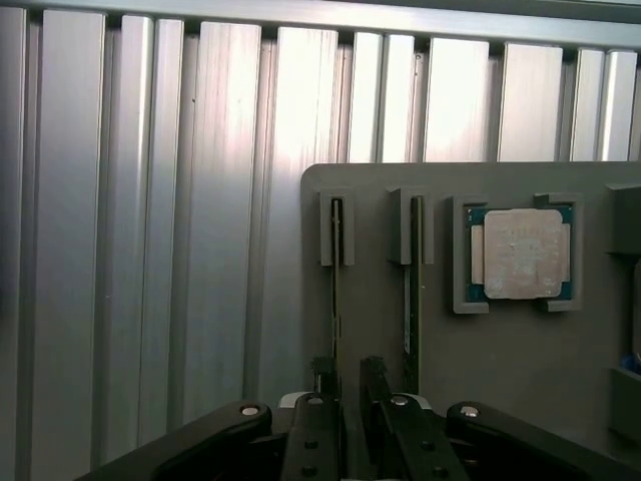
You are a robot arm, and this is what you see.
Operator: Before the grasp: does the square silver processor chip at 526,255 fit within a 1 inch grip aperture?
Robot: No.
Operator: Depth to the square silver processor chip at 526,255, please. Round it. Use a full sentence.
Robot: Looking through the camera, the square silver processor chip at 526,255 is about 7 inches away.
